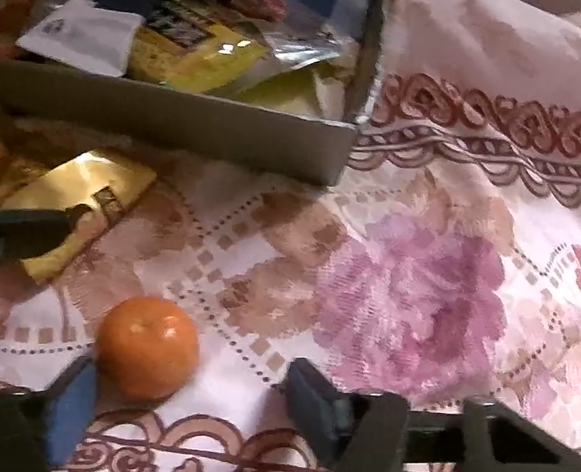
If I drew a straight line from point (x=455, y=370) to point (x=355, y=96), how long would it be? In millimetres, please. A rough figure will do.

117 mm

Find the distance between point (x=480, y=32) and the camera. In millimetres, please. A rough figure will do.

247 mm

Work out how far point (x=480, y=32) is from point (x=304, y=191). In millimetres, please. A rough figure will do.

139 mm

